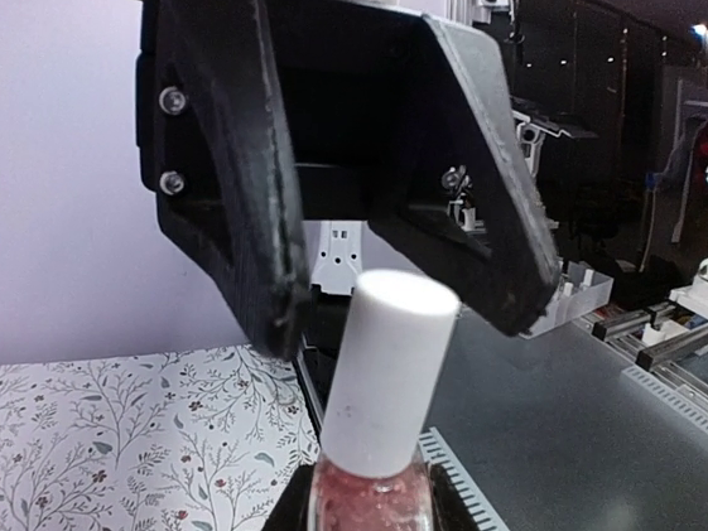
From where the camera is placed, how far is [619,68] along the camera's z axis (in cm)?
317.5

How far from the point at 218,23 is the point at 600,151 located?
408.2 centimetres

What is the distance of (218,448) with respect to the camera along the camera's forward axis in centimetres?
44.4

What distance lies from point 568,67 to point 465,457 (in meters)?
3.731

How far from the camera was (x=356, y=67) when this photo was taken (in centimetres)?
10.8

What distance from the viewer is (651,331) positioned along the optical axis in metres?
0.638

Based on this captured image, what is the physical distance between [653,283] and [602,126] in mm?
2755

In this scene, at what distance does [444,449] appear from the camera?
17.57 inches

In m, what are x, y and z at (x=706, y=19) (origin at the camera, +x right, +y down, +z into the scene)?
(3.431, -2.430, 2.734)

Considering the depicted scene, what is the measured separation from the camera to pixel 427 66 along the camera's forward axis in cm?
10.4

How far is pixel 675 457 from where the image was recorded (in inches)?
15.03

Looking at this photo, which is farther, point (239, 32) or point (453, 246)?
point (453, 246)

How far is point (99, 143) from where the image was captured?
1.786 feet

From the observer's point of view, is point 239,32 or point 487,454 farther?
point 487,454

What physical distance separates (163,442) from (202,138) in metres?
0.461

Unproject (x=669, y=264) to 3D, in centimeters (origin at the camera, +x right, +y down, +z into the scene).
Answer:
(110.0, -0.4, 122.4)

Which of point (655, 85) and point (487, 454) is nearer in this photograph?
point (487, 454)

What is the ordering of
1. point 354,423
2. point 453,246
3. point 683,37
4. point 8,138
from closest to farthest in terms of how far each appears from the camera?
point 354,423 < point 453,246 < point 8,138 < point 683,37

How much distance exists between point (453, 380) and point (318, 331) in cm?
21.7

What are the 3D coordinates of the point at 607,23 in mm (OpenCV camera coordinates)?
(2300, -2224, 3024)

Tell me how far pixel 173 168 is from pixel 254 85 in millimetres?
45

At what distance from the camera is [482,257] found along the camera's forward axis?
0.289 ft

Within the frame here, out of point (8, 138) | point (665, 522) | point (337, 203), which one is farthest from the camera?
point (8, 138)
